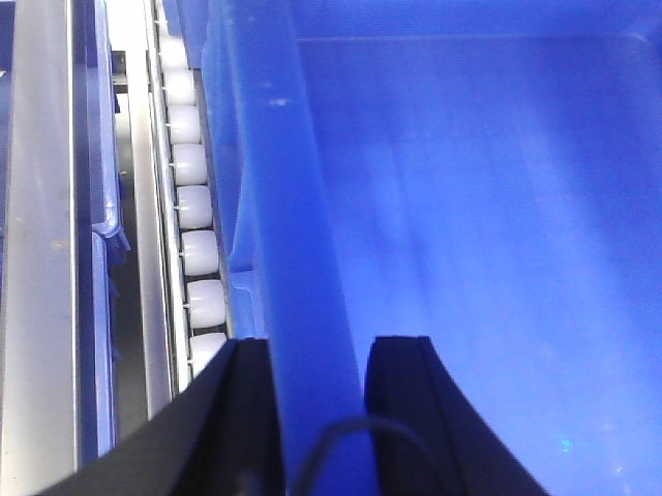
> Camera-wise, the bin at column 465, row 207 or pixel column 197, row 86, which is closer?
The bin at column 465, row 207.
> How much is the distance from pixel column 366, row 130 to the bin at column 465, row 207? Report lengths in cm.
Looks like 7.2 cm.
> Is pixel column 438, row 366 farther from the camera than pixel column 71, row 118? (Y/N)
N
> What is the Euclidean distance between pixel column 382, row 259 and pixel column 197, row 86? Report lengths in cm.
~20.5 cm
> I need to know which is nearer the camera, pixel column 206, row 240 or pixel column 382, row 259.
Closer: pixel column 382, row 259
